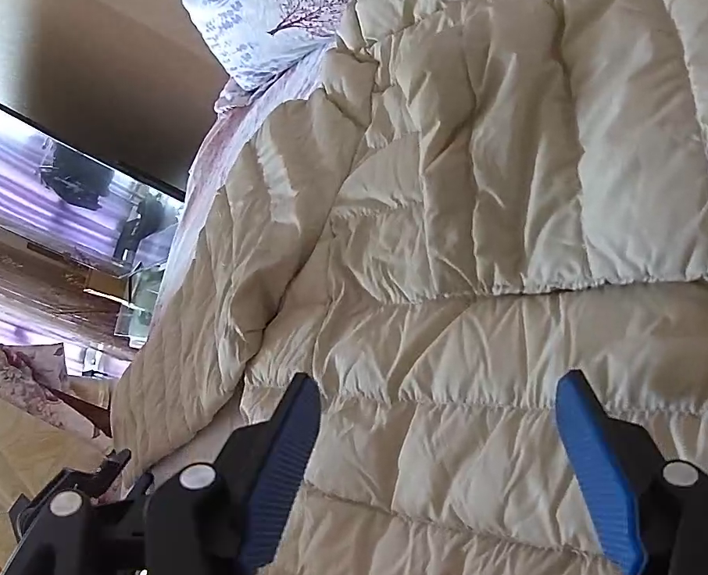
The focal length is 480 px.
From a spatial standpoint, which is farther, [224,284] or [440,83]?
[224,284]

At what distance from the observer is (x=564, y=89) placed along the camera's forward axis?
5.23 inches

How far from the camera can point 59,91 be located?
0.650m

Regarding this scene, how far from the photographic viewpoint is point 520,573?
11.8cm

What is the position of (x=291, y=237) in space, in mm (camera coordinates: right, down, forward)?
(-35, -28, 266)

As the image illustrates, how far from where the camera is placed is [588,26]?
129 mm

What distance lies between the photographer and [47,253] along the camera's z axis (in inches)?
67.42

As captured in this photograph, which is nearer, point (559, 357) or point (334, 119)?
point (559, 357)

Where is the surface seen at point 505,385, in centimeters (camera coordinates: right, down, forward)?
(4.8, 3.2, 14.6)

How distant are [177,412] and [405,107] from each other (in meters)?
0.289

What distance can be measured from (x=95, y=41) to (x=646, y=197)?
0.797 meters

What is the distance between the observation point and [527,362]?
0.467 feet

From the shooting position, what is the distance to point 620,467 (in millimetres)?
73

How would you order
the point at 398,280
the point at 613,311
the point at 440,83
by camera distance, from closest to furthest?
the point at 613,311
the point at 440,83
the point at 398,280

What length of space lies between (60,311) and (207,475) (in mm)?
2220

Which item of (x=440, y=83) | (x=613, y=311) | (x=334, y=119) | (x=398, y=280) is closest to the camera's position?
(x=613, y=311)

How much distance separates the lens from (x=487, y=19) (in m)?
0.151

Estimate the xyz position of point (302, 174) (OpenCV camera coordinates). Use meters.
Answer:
(-0.032, -0.067, 0.281)

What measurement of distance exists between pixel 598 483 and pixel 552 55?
0.429 ft

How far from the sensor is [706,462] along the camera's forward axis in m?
0.087

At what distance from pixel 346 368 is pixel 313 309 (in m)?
0.045

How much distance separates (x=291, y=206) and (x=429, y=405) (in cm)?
15.1

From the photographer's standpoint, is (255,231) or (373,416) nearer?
(373,416)
